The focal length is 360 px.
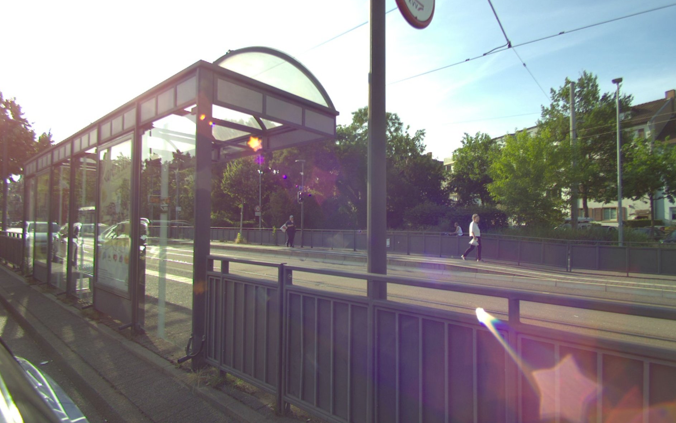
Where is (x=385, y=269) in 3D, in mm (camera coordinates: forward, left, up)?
(12201, -1601, -1920)

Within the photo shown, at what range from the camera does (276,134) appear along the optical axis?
5163 mm

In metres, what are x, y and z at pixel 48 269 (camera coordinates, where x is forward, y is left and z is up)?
(6.52, 5.33, -1.03)

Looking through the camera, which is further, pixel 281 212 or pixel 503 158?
pixel 281 212

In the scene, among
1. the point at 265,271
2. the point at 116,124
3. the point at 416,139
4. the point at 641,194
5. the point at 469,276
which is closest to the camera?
the point at 116,124

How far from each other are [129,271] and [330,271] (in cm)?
575

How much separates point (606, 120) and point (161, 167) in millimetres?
42423

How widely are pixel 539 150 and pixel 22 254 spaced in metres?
25.4

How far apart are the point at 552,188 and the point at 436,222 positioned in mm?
7813

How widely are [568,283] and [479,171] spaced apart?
73.4ft

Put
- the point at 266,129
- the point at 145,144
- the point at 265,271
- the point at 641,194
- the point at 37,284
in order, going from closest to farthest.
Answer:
the point at 145,144 → the point at 266,129 → the point at 37,284 → the point at 265,271 → the point at 641,194

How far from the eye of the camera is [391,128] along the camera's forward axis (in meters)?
2.02

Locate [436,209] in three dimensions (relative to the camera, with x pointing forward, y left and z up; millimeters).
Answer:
(26982, -7391, 123)

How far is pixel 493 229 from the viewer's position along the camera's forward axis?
2385cm

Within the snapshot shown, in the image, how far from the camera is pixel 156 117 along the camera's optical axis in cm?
364

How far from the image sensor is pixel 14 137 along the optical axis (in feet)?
43.8

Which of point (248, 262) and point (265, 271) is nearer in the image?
point (265, 271)

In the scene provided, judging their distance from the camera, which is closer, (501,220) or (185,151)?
(185,151)

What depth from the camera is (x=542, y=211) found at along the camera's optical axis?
74.0 ft

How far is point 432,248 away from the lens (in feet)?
46.9

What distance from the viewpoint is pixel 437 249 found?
14.2 meters

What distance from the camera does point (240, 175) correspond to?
70.3 feet

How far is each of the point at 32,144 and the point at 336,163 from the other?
2113cm
